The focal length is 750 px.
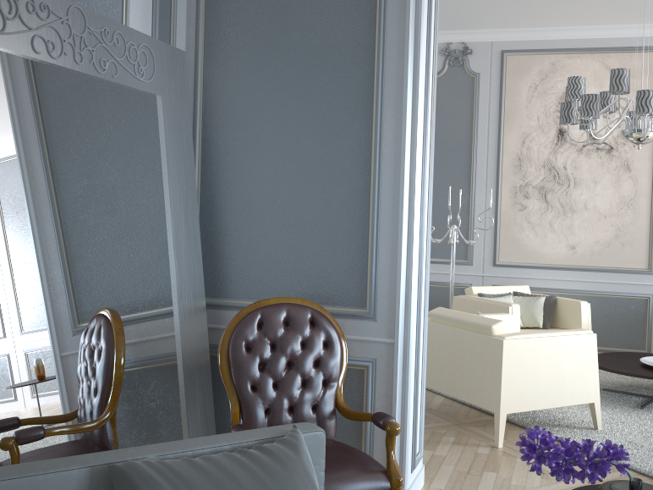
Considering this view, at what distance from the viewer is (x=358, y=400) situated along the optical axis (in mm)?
2985

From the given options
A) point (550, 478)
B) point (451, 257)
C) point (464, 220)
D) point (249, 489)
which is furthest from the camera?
point (464, 220)

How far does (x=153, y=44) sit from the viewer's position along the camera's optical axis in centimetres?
283

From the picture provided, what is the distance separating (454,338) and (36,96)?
2649mm

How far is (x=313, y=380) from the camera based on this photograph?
2797 mm

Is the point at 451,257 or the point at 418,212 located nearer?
the point at 418,212

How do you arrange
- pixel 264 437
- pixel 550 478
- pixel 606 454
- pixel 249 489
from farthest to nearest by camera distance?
1. pixel 550 478
2. pixel 606 454
3. pixel 264 437
4. pixel 249 489

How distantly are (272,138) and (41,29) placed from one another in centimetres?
105

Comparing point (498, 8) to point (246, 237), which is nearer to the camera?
point (246, 237)

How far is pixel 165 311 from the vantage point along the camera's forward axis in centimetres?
281

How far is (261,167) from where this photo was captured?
309cm

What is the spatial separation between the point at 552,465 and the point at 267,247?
1546 millimetres

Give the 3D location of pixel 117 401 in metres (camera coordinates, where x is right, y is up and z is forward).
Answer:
(-0.68, -0.51, 2.49)

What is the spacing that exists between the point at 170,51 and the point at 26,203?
1.05 metres

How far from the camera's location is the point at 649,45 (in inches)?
233

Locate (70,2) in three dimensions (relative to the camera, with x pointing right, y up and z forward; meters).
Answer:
(-0.80, 0.76, 2.37)

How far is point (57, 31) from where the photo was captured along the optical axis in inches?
90.7

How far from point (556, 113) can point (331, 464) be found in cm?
452

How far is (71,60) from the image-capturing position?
2.37 meters

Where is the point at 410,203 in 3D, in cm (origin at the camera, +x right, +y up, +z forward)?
(33, 16, 291)

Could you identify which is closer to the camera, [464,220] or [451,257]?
[451,257]

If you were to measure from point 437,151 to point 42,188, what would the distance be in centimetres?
468

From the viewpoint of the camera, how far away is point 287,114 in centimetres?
304
